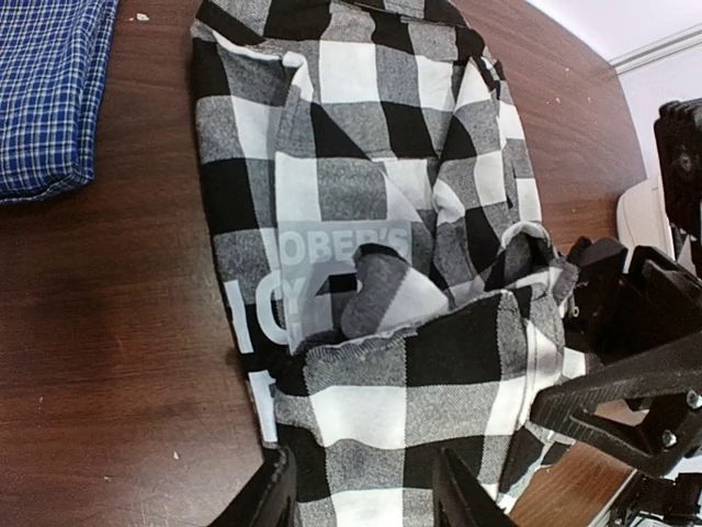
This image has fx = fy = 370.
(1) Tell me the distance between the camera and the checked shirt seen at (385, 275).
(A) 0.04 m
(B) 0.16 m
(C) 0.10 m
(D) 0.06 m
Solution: (B)
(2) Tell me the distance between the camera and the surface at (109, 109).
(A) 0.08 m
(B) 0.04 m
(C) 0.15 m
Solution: (C)
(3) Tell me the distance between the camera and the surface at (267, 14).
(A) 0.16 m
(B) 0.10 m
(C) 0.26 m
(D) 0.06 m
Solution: (A)
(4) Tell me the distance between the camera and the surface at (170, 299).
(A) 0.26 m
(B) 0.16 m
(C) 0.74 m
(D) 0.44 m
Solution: (B)
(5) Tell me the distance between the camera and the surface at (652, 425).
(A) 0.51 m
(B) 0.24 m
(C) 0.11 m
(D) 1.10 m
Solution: (C)
